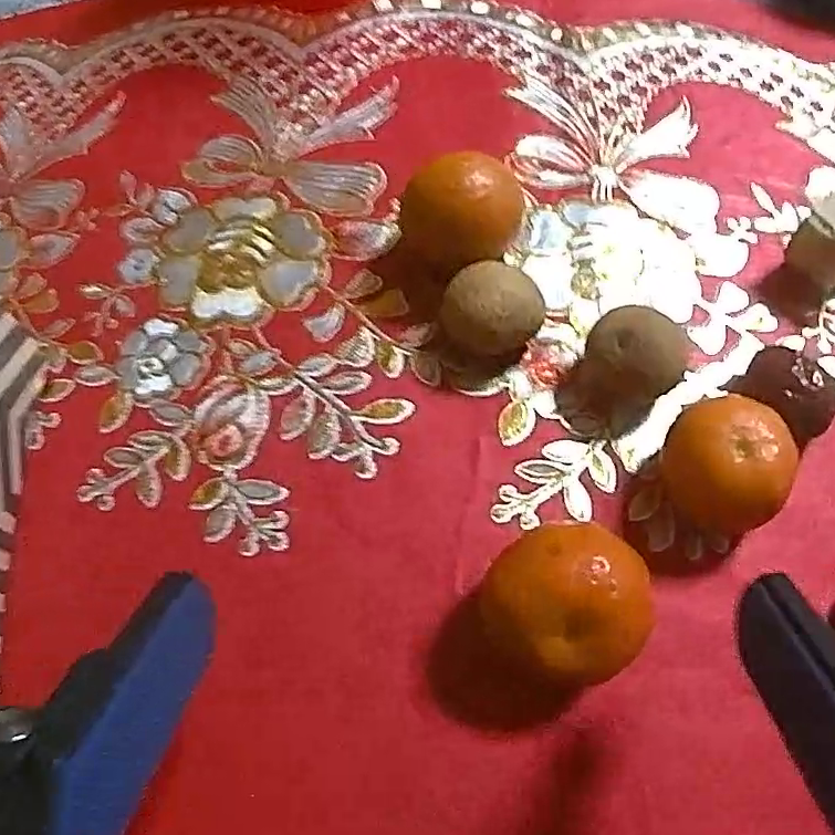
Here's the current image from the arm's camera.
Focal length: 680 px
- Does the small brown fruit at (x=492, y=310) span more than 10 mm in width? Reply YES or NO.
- YES
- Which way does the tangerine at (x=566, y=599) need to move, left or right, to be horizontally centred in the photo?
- left
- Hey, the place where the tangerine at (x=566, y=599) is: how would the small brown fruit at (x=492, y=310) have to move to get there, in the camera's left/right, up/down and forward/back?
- right 13 mm, then down 58 mm, then back 38 mm
